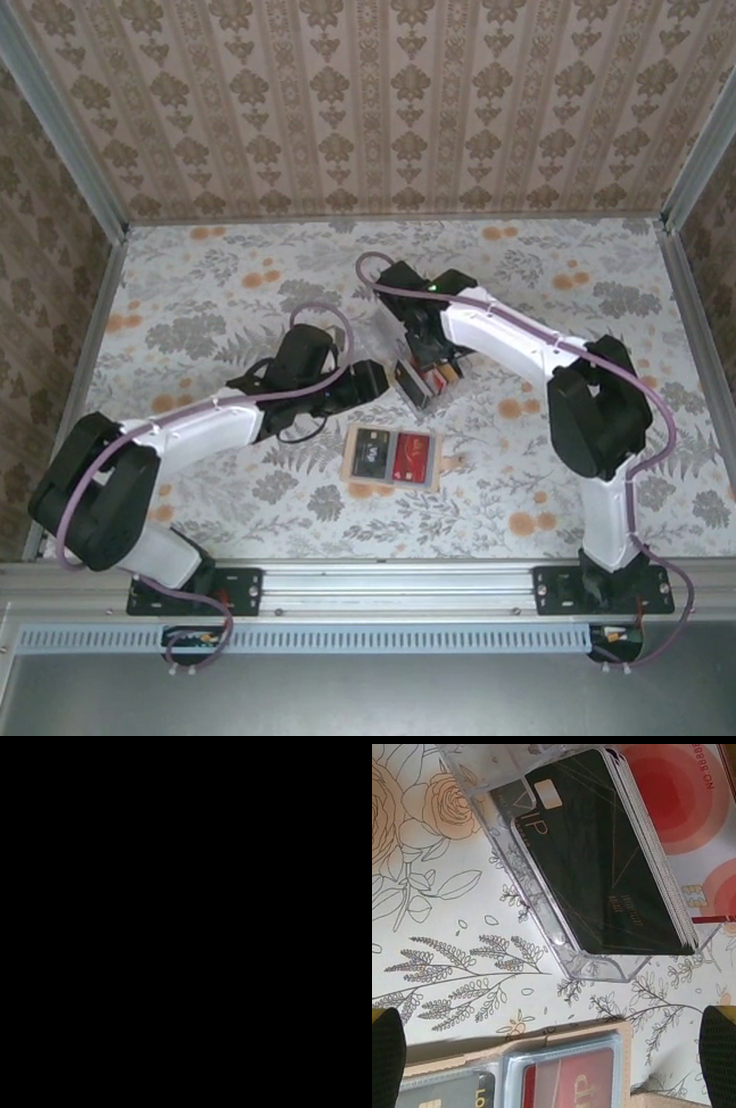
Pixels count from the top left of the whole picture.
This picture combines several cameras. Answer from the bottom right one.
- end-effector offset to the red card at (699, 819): Right by 2 inches, up by 1 inch, forward by 3 inches
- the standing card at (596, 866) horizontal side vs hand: Right
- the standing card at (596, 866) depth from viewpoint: 7 inches
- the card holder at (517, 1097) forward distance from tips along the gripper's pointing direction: 2 inches
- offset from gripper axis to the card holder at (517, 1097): Left by 0 inches, down by 4 inches
